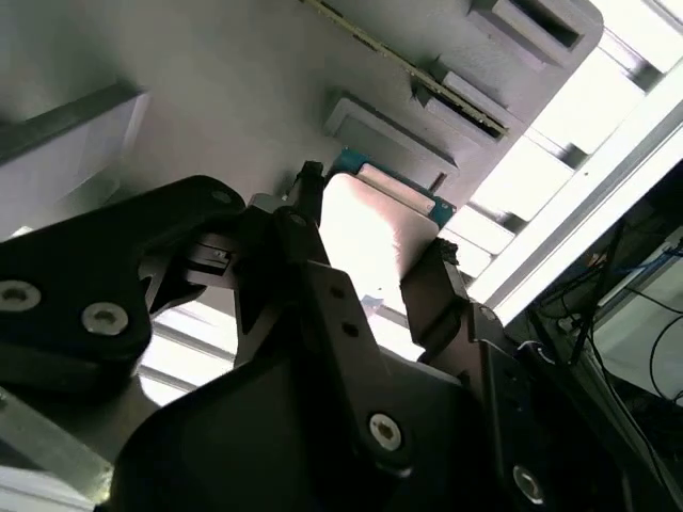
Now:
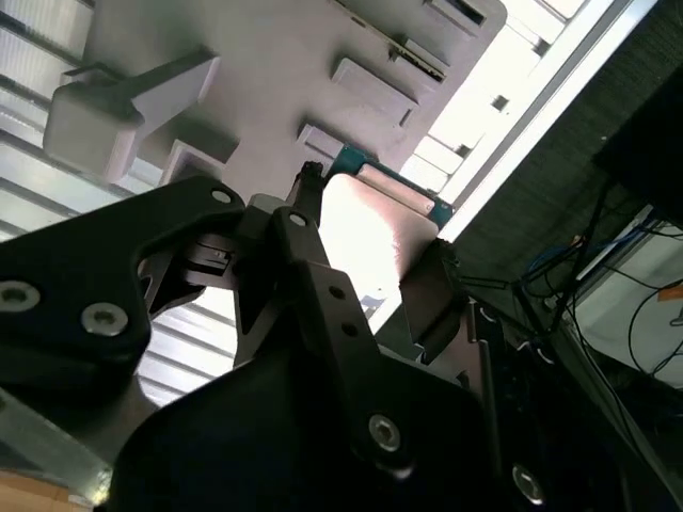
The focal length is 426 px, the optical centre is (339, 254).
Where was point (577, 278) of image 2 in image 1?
[599, 304]
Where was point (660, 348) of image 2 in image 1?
out of view
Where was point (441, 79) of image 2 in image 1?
[499, 134]
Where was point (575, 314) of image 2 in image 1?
[593, 338]
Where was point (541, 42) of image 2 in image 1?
[646, 68]
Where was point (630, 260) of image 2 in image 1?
[654, 283]
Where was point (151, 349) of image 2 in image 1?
hidden
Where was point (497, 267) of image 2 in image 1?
hidden
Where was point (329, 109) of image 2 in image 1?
hidden
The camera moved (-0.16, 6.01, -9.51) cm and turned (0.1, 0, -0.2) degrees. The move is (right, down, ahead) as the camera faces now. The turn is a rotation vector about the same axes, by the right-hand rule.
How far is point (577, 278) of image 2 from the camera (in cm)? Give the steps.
In image 1: (599, 304)
Lens distortion: small
Without the rotation = (599, 304) rotated by (-0.1, 0, 0.2) degrees = (599, 306)
Parallax in y = 306 − 278 = 28 px
Pixels from centre = 306 − 254 = 52 px
Depth = (focal length × move down − pixels from centre × move ahead) / parallax = (426 × 6.01 − 52 × (-9.51)) / 28 = (2560.26 − (-494.52)) / 28 = 3054.78 / 28 = 109.1 cm
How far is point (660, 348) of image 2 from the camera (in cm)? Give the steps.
In image 1: out of view, so can't triangulate
Depth by eye ≈ 135.5 cm
